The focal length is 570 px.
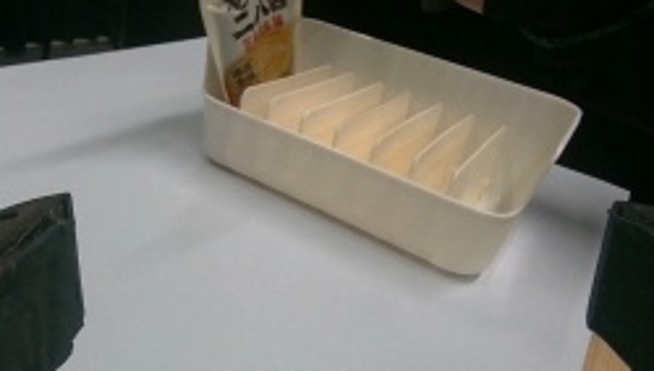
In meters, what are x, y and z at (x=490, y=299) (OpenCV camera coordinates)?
(0.094, 0.066, 0.336)

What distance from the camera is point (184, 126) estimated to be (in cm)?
45.9

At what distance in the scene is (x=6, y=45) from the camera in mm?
2406

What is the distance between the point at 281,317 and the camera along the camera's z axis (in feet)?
0.91

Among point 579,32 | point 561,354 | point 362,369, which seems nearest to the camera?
point 362,369

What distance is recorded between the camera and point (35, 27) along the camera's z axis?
2.48 meters

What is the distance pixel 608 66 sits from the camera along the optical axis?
404mm

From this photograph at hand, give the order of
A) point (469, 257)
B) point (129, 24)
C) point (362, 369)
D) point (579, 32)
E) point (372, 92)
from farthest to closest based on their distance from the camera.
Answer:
point (129, 24)
point (372, 92)
point (579, 32)
point (469, 257)
point (362, 369)

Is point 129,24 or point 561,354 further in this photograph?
point 129,24

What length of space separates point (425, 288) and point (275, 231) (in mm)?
95

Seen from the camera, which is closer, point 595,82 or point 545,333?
point 545,333

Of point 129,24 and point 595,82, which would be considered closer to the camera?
point 595,82

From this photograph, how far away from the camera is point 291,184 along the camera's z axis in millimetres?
372

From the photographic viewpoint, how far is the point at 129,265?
28.6cm

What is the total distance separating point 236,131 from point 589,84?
25.1 cm

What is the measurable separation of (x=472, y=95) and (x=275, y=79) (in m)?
0.15

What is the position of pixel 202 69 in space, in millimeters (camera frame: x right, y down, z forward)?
(-134, -125, 607)

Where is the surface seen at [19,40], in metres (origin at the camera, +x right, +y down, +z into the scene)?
(-1.373, -0.649, 2.448)

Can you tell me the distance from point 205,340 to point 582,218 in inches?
13.43

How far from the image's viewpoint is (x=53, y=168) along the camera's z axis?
354mm

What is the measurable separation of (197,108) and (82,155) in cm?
14.3

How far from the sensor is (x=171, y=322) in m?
0.26

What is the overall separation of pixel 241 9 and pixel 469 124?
18.0 centimetres
